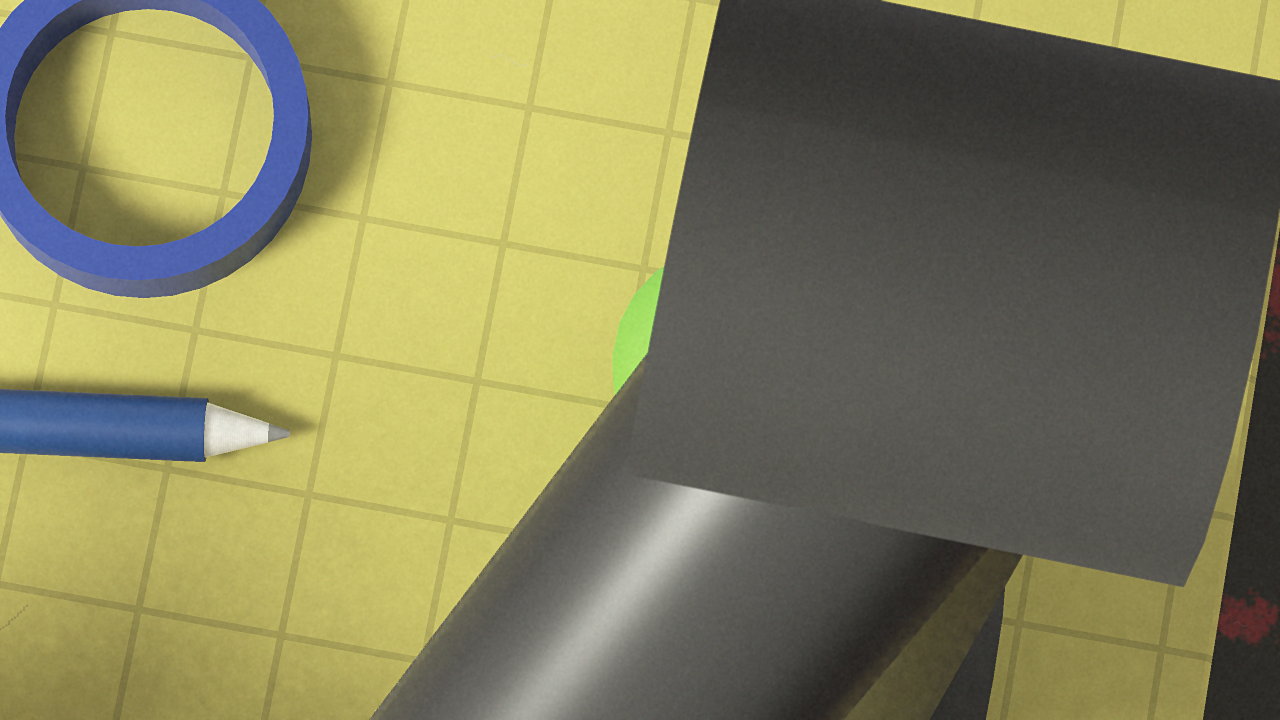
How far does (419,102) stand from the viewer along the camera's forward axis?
1368 millimetres

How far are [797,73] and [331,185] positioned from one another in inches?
24.41

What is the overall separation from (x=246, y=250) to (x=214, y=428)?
52mm

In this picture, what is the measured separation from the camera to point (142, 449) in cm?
133.1

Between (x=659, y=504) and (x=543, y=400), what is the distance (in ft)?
1.842

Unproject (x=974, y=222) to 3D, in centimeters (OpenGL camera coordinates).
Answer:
(5.3, 2.2, -74.4)

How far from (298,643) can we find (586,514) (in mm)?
542

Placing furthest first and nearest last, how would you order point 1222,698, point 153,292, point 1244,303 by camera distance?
point 1222,698 → point 153,292 → point 1244,303

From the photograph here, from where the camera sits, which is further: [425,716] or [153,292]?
[153,292]

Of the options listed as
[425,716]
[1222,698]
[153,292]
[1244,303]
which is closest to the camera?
[1244,303]

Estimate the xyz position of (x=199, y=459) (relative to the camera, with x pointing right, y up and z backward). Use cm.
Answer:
(-12.4, -2.8, -133.5)

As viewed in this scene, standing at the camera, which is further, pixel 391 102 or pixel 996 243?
pixel 391 102

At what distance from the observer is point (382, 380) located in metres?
1.352

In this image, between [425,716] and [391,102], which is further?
[391,102]

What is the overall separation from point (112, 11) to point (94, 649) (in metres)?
0.186

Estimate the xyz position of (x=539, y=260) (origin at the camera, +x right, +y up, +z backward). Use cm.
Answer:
(-2.9, 2.9, -135.9)

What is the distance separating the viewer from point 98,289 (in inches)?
53.22

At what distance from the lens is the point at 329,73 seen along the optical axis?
1369 mm

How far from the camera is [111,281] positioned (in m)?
1.336

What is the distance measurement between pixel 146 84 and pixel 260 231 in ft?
0.207

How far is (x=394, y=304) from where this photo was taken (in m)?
1.356

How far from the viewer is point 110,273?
133.1 cm

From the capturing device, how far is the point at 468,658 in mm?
828
